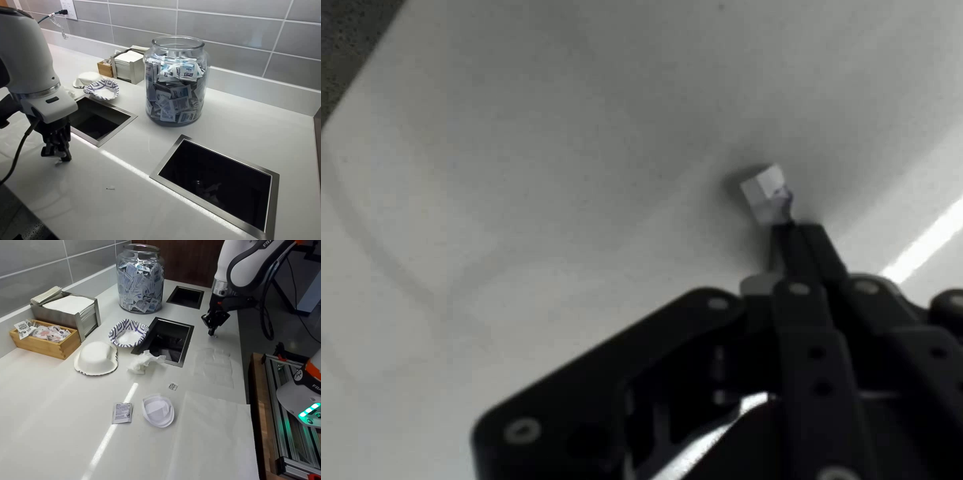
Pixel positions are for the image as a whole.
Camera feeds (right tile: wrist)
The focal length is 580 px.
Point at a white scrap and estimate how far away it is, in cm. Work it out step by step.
Pixel: (764, 192)
Opposite edges: (747, 205), (788, 189)
Apparent size = √((788 − 747)² + (205 − 189)²) = 44 px
Real size ≈ 1.2 cm
Depth = focal length × real size / apparent size = 580 × 1.2 / 44 = 15.8 cm
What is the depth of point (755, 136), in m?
0.160
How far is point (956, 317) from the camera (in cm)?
11.6
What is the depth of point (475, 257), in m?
0.173
